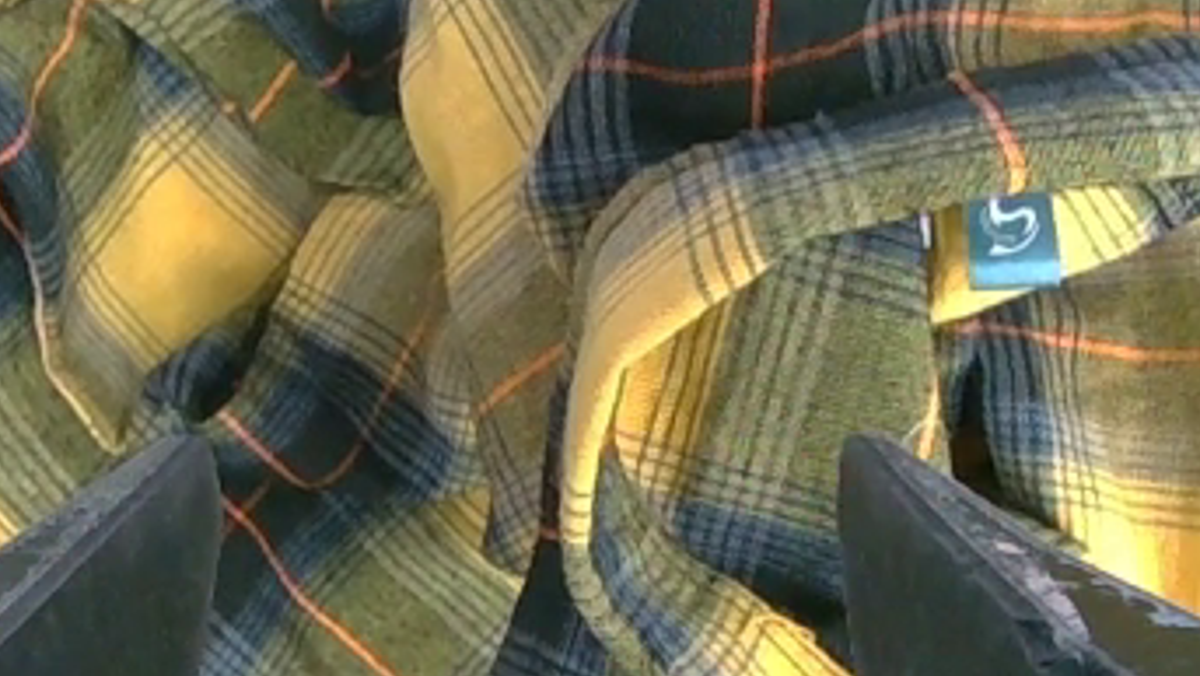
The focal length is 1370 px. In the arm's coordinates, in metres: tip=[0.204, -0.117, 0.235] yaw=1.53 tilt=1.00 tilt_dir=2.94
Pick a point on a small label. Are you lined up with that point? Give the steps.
Small label: pixel (1012, 239)
Spot straight below the gripper: (351, 450)
Offset right in the image ≈ 0.097 m
Offset up in the image ≈ 0.035 m
Image right, in the arm's axes = (cos(yaw), sin(yaw)) = (cos(1.53), sin(1.53)) = (0.041, 0.999)
Image up, in the arm's axes = (-sin(yaw), cos(yaw)) = (-0.999, 0.041)
Move = offset right × image right + offset up × image up = 0.097 × (0.041, 0.999) + 0.035 × (-0.999, 0.041) = (-0.031, 0.098) m
Goal = tip + move = (0.204, -0.117) + (-0.031, 0.098) = (0.173, -0.019) m
Distance to move = √((-0.031)² + 0.098²) = 0.103 m
Lined up (within 0.02 m)? 0.103 ≥ 0.02, so no
